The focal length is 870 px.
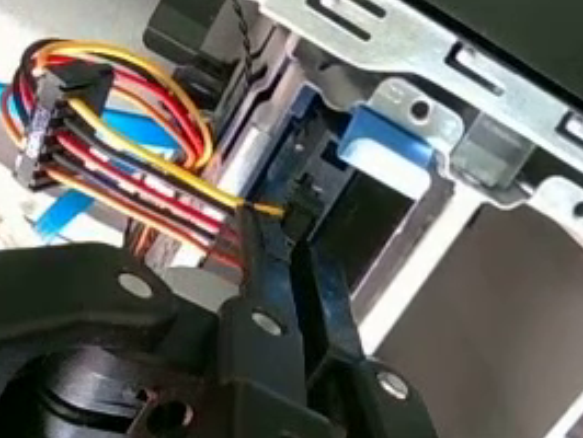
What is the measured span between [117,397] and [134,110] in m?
0.109

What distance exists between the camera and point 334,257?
0.165 metres

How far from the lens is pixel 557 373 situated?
0.200m

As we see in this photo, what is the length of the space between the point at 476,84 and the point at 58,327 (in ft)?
0.264

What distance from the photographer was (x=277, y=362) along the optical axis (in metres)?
0.120

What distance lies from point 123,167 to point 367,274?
5.1 cm

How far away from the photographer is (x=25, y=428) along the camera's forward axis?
0.361 feet

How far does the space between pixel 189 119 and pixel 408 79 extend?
0.074 meters

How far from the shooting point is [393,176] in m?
0.156

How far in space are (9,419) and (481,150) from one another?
0.317ft

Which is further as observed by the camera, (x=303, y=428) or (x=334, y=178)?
(x=334, y=178)

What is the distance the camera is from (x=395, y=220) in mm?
168

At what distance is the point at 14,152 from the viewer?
1.025 feet

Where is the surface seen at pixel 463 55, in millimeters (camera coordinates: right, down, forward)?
(27, -25, 143)

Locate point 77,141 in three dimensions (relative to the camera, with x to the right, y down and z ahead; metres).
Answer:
(-0.040, -0.014, 0.162)

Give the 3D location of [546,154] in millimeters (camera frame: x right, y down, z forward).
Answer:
(45, -11, 163)

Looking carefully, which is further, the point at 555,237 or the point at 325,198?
the point at 555,237

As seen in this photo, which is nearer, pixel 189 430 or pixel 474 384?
pixel 189 430

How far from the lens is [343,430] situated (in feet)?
0.402

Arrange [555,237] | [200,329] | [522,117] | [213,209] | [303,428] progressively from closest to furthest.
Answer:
[303,428] < [200,329] < [522,117] < [213,209] < [555,237]

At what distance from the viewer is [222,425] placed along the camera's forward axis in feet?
0.318

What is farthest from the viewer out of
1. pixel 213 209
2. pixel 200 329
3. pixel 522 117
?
pixel 213 209

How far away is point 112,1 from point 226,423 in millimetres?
233
